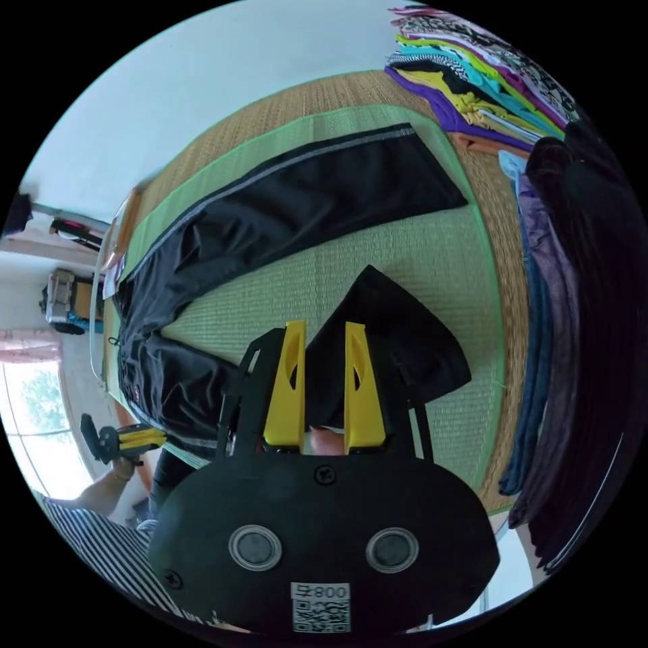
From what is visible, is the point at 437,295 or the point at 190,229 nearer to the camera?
the point at 437,295

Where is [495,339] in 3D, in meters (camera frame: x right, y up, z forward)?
(0.197, -0.011, 0.172)

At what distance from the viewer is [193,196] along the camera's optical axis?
0.343m

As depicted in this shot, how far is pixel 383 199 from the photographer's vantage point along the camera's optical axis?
0.211 meters

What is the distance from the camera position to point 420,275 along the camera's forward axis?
202 mm

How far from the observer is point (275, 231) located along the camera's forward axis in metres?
0.256

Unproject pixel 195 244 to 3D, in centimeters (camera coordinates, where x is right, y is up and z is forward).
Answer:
(-27.7, 17.8, 32.0)

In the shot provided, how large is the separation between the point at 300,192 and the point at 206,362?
32.3 centimetres

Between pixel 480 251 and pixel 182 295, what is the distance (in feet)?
1.674

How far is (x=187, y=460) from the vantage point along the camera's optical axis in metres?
0.320

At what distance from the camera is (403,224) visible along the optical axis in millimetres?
206

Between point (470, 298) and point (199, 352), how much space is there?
432 mm

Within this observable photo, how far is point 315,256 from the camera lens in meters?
0.240

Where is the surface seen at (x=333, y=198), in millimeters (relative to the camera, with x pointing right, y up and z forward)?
(8, 182, 229)

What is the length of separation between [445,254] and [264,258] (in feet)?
0.807

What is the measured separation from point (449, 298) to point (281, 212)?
26.0 centimetres

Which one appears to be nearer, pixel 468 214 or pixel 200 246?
pixel 468 214

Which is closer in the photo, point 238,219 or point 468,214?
point 468,214

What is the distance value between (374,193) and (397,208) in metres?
0.038

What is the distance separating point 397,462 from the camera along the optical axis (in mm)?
47

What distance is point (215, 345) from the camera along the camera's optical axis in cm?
29.8
